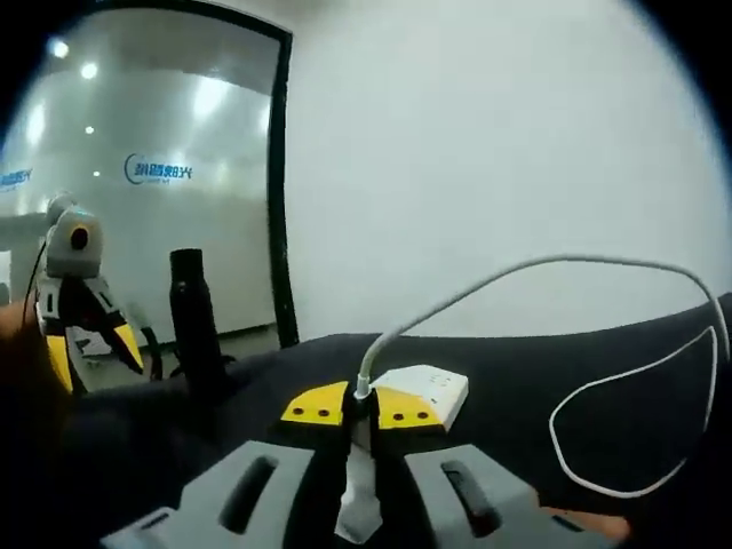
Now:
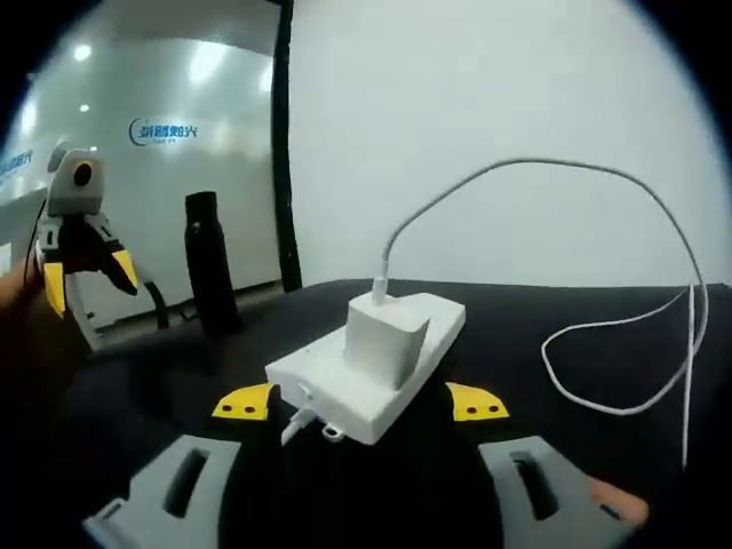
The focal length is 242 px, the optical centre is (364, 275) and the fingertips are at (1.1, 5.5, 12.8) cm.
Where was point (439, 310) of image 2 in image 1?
[437, 389]
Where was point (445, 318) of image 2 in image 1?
[445, 397]
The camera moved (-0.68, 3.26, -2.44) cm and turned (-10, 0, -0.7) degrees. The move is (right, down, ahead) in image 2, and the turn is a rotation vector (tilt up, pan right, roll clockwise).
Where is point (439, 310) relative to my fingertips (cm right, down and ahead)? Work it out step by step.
Same point in image 1: (437, 389)
Lens distortion: too large to triangulate
Estimated depth: about 25.0 cm
Right of the camera: about 8.1 cm
Down from the camera: about 3.8 cm
From the fingertips = (right, down, depth) - fingertips = (8.1, 3.8, 25.0) - (1.1, 5.5, 12.8) = (7.0, -1.7, 12.2) cm
Would the fingertips close on that exact spot? no
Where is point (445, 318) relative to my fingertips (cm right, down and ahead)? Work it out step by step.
Same point in image 1: (445, 397)
Lens distortion: too large to triangulate
Estimated depth: about 23.2 cm
Right of the camera: about 8.2 cm
Down from the camera: about 4.4 cm
From the fingertips = (right, down, depth) - fingertips = (8.2, 4.4, 23.2) - (1.1, 5.5, 12.8) = (7.1, -1.1, 10.4) cm
Would the fingertips close on that exact spot? no
